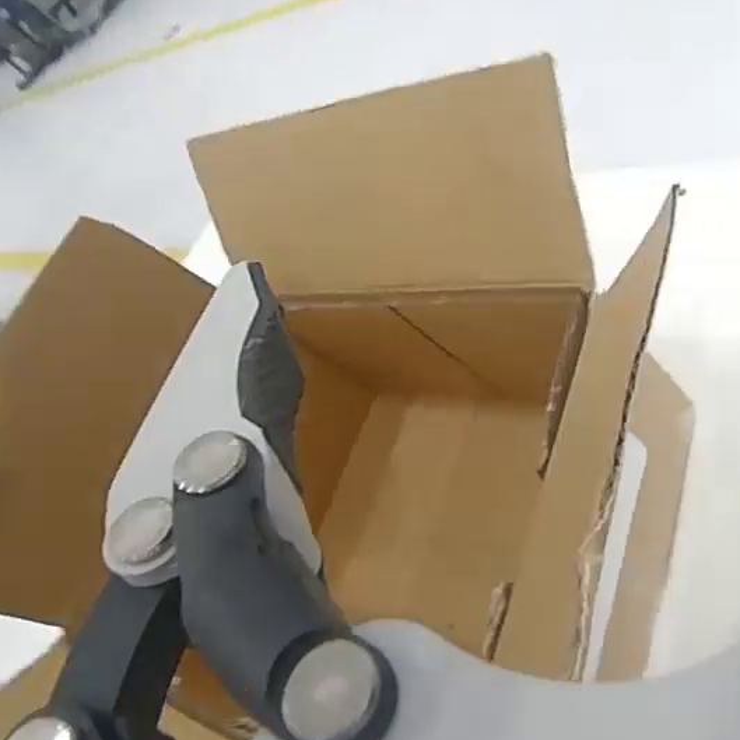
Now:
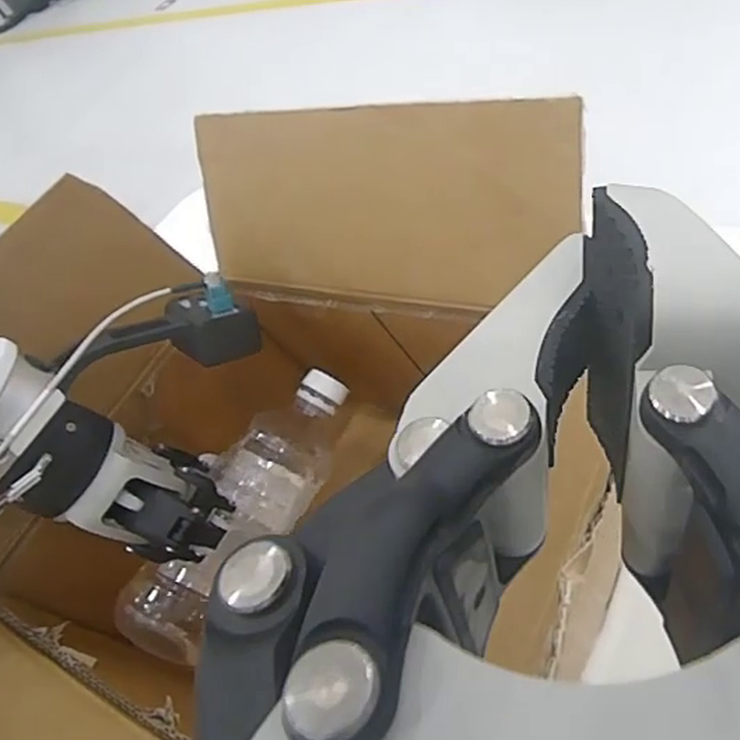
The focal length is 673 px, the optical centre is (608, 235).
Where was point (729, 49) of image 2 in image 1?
out of view
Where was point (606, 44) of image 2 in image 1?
out of view
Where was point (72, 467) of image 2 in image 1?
hidden
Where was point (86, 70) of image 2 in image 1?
[110, 111]
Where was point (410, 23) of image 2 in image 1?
[408, 6]
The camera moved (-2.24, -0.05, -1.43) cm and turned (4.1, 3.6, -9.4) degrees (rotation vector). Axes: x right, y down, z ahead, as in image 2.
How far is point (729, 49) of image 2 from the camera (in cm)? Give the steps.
Same point in image 1: out of view, so can't triangulate
Depth by eye ≈ 185.4 cm
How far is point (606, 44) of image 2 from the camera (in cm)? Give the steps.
Same point in image 1: out of view, so can't triangulate
Depth by eye ≈ 203.0 cm
